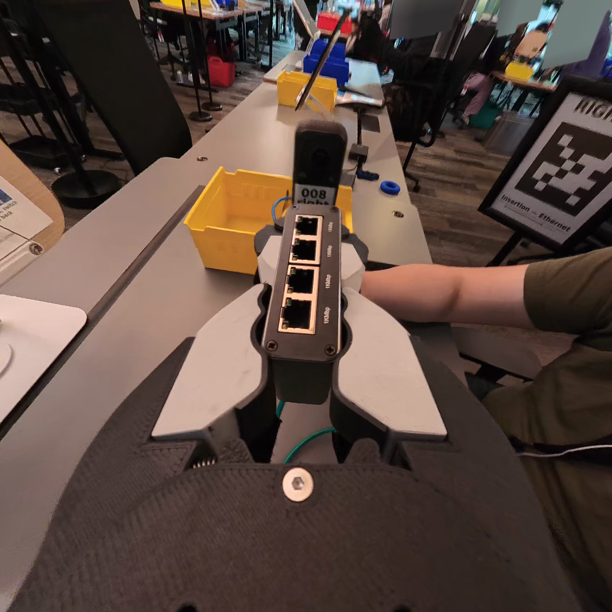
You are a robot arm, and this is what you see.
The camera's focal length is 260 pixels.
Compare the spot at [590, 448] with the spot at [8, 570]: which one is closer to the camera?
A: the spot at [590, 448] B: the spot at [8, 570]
B
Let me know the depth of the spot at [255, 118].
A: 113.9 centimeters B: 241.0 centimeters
A
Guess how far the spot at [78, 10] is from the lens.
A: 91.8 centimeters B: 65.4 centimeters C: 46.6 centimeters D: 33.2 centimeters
B
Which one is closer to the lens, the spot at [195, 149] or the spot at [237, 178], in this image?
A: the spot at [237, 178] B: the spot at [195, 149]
A
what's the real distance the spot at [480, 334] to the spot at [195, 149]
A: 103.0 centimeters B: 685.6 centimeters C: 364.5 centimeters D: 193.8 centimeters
A
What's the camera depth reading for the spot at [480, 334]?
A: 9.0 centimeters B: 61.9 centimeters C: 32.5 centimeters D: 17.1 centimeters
B
